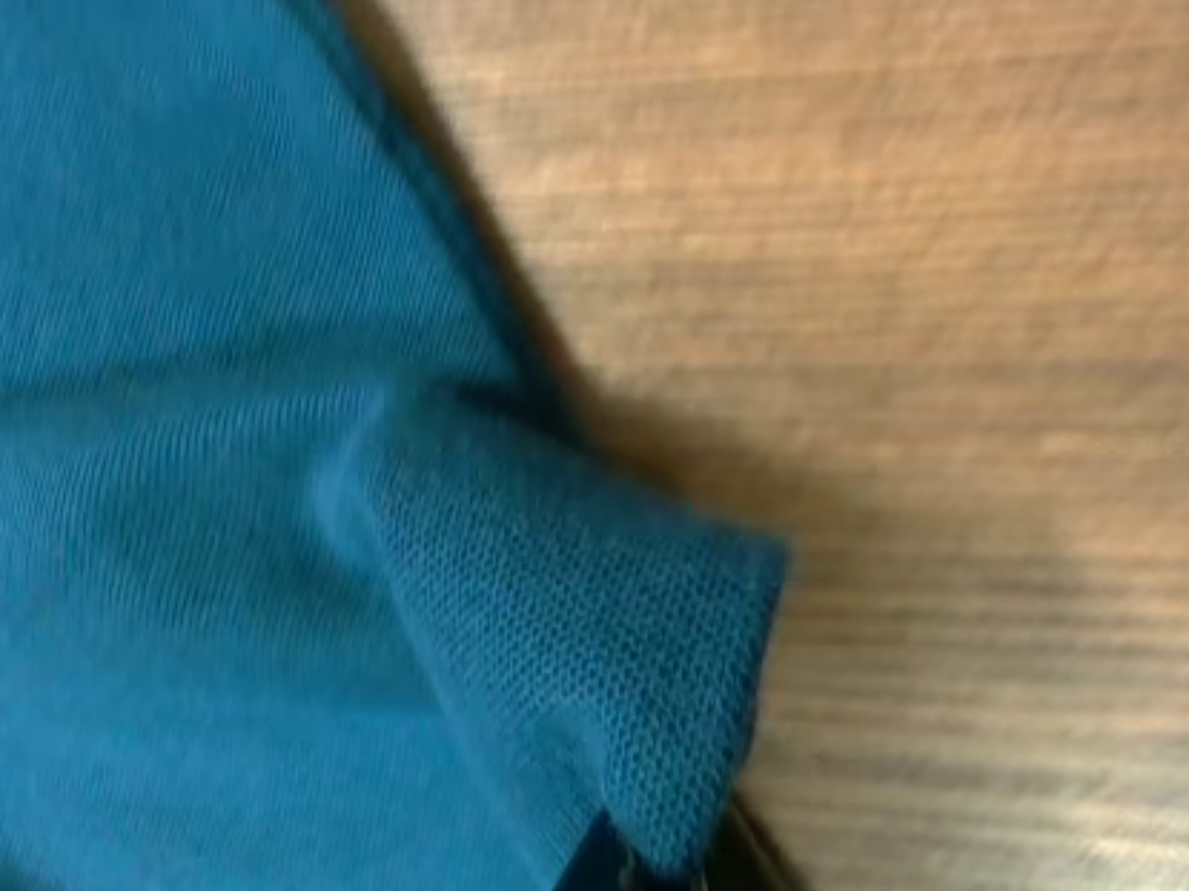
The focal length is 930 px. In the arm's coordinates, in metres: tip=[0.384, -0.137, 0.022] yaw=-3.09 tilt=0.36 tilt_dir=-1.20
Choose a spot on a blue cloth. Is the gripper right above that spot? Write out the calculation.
Blue cloth: at (250, 634)
Where the gripper would land: (712, 735)
Gap right in the image ≈ -0.061 m
Gap up in the image ≈ 0.014 m
Image right, in the arm's axes = (cos(yaw), sin(yaw)) = (cos(-3.09), sin(-3.09)) = (-0.999, -0.052)
Image up, in the arm's axes = (-sin(yaw), cos(yaw)) = (0.052, -0.999)
Move = gap right × image right + gap up × image up = -0.061 × (-0.999, -0.052) + 0.014 × (0.052, -0.999) = (0.062, -0.011) m
Goal = tip + move = (0.384, -0.137) + (0.062, -0.011) = (0.446, -0.148) m
Length of the move = √(0.062² + (-0.011)²) = 0.063 m
Lined up (within 0.02 m)? 0.063 ≥ 0.02, so no
